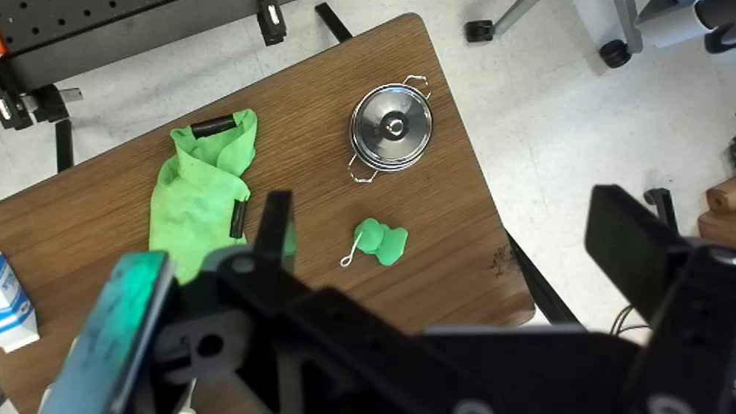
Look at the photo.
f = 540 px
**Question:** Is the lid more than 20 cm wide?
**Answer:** Nope

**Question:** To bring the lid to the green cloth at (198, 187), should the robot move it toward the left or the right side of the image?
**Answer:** Left

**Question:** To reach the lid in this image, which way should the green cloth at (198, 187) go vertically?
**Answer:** Up

